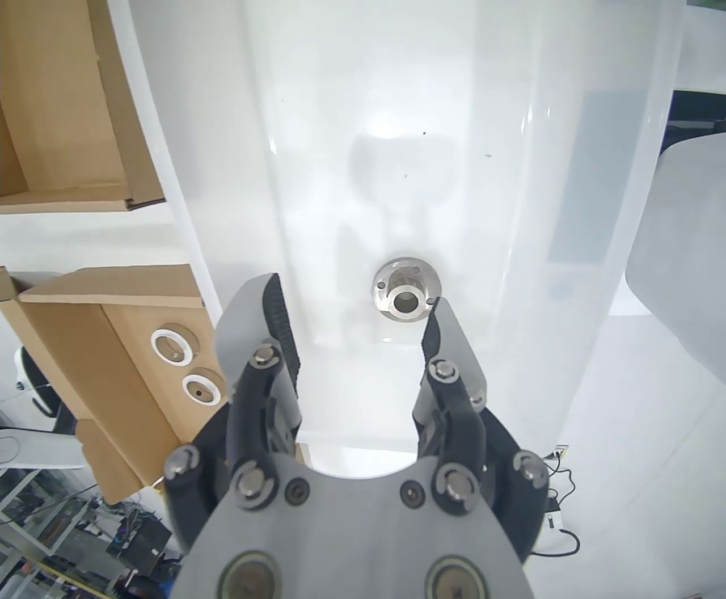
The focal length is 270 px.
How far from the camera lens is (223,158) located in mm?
203

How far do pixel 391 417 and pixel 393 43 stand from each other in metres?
0.318

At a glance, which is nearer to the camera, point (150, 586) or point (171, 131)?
point (171, 131)

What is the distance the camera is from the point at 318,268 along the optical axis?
0.232m

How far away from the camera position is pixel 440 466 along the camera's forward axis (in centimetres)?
6.1

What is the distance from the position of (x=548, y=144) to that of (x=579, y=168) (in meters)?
0.027

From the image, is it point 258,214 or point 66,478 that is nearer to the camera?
point 258,214

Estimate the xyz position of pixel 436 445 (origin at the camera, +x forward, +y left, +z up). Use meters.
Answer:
(0.070, -0.022, -0.037)

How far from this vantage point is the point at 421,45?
0.152m

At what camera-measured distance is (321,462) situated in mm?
364

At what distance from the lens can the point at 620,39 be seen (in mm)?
131

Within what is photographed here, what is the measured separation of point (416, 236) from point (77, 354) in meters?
0.376

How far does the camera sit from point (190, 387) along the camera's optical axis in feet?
1.057

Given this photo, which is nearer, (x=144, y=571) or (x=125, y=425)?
(x=125, y=425)

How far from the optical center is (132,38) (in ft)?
0.307

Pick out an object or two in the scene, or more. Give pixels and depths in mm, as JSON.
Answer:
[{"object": "table", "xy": [397, 114], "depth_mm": 171}, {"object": "flanged metal bushing", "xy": [407, 289], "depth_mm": 200}]

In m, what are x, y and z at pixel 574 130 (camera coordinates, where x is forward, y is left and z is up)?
(0.157, -0.136, 0.107)
